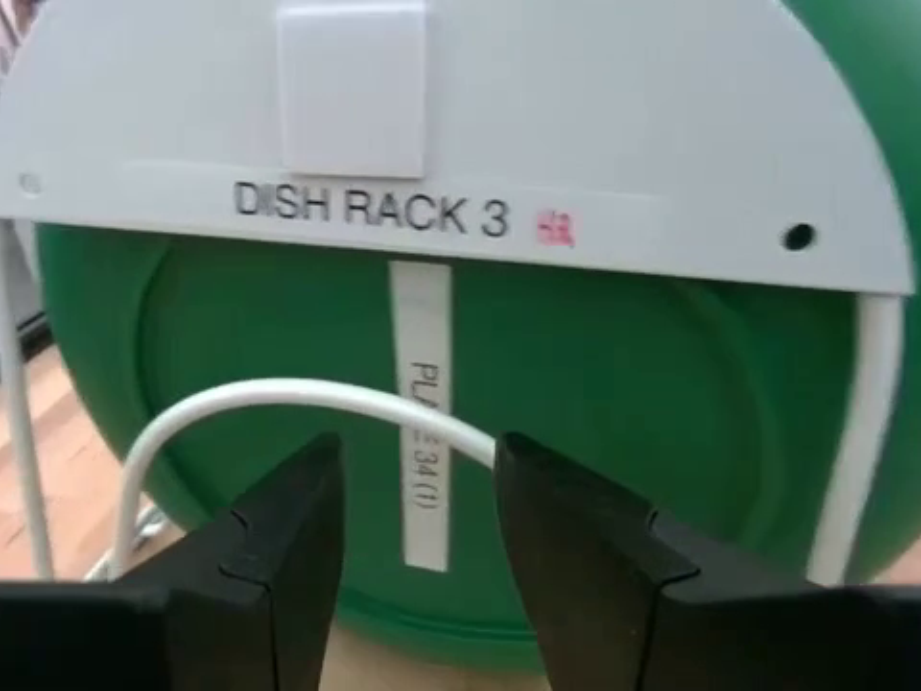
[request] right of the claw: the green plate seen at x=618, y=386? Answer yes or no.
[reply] yes
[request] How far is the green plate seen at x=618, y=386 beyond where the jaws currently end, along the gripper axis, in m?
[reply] 0.019
